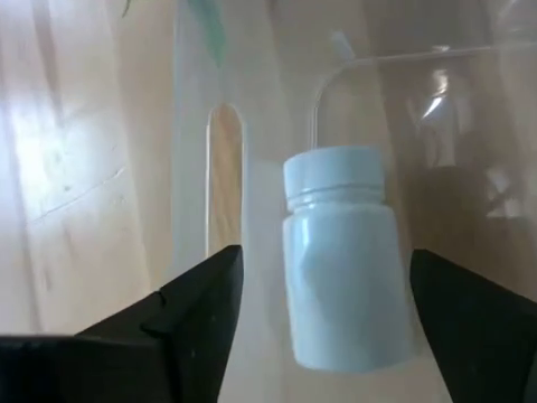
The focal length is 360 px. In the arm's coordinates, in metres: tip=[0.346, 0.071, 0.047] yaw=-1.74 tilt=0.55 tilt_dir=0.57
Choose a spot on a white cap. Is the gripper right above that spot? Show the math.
White cap: at (323, 168)
Spot straight below the gripper: (337, 266)
Gap right in the image ≈ -0.005 m
Gap up in the image ≈ 0.032 m
Image right, in the arm's axes = (cos(yaw), sin(yaw)) = (cos(-1.74), sin(-1.74)) = (-0.168, -0.986)
Image up, in the arm's axes = (-sin(yaw), cos(yaw)) = (0.986, -0.168)
Move = gap right · image right + gap up · image up = -0.005 · (-0.168, -0.986) + 0.032 · (0.986, -0.168) = (0.032, 0.000) m
Goal = tip + move = (0.346, 0.071) + (0.032, 0.000) = (0.378, 0.071) m
Distance to move = √(0.032² + 0.000²) = 0.032 m
Lined up (within 0.02 m)? 0.032 ≥ 0.02, so no
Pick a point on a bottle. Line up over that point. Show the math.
Bottle: at (350, 306)
Spot straight below the gripper: (337, 266)
Gap right in the image ≈ 0.003 m
Gap up in the image ≈ -0.013 m
Image right, in the arm's axes = (cos(yaw), sin(yaw)) = (cos(-1.74), sin(-1.74)) = (-0.168, -0.986)
Image up, in the arm's axes = (-sin(yaw), cos(yaw)) = (0.986, -0.168)
Move = gap right · image right + gap up · image up = 0.003 · (-0.168, -0.986) + (-0.013) · (0.986, -0.168) = (-0.013, -0.001) m
Goal = tip + move = (0.346, 0.071) + (-0.013, -0.001) = (0.333, 0.070) m
Distance to move = √((-0.013)² + (-0.001)²) = 0.013 m
Lined up before the move (within 0.02 m)? 0.013 < 0.02, so yes
